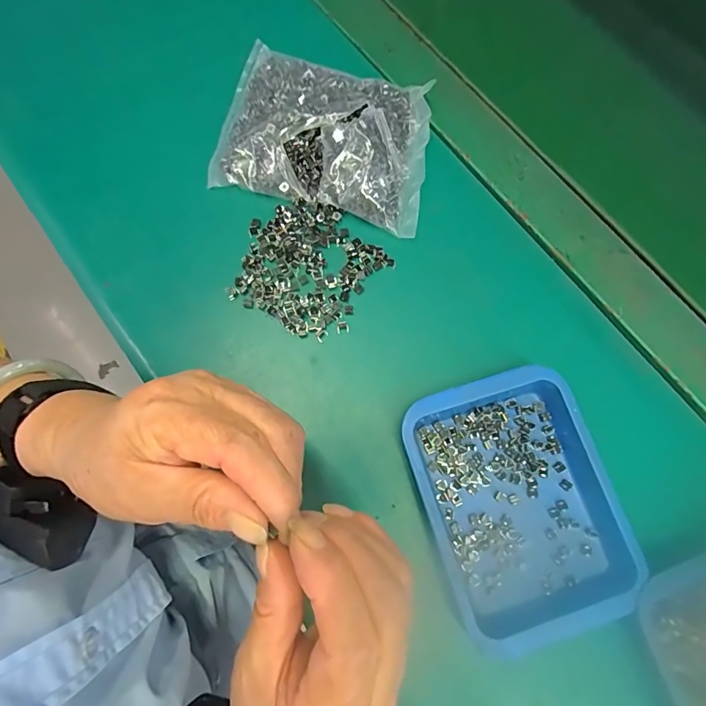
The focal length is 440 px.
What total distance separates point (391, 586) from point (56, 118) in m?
1.240

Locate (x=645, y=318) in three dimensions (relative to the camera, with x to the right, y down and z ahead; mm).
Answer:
(220, -26, 328)

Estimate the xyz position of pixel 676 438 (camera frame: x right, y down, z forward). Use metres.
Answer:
(0.232, 0.061, 0.313)

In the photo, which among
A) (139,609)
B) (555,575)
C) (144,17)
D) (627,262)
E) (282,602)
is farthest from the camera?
(144,17)

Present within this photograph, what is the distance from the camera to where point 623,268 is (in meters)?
0.333

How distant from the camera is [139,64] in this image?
1.015 meters

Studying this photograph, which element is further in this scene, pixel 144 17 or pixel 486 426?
pixel 144 17

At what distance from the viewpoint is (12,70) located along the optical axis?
0.847 meters

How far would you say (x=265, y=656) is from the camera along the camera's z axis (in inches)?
6.54

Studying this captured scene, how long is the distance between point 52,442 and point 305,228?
219mm

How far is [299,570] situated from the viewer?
149 mm

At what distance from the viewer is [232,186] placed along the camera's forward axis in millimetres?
344

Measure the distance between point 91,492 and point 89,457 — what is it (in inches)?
0.58

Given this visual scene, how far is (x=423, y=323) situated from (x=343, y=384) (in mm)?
77

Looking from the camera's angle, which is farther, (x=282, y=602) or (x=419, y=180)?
(x=419, y=180)

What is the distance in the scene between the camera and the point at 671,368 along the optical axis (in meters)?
0.320

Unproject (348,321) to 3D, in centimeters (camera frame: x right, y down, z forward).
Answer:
(-0.4, -2.4, 32.5)

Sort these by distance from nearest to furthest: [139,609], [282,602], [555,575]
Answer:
[282,602], [139,609], [555,575]

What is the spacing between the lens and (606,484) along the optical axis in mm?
288

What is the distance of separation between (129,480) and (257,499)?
5.5 cm

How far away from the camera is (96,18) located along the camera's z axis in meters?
0.822

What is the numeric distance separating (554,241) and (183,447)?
1.004ft

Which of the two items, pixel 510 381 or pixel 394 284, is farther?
pixel 394 284
